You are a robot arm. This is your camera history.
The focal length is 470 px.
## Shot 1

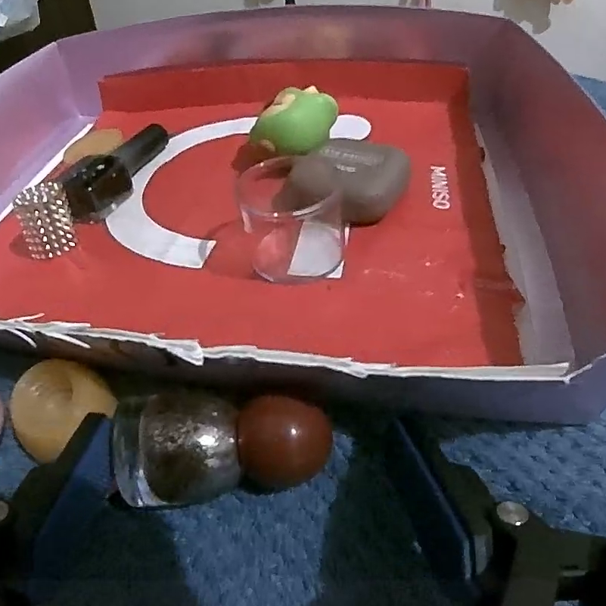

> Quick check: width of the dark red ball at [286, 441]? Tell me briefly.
Somewhere near 1.0 inches.
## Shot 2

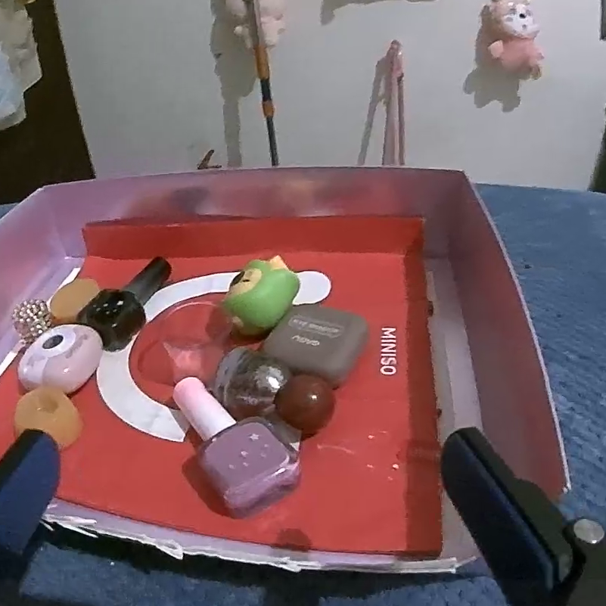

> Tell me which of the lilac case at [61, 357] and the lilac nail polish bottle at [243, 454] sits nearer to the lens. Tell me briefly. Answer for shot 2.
The lilac nail polish bottle sits closer.
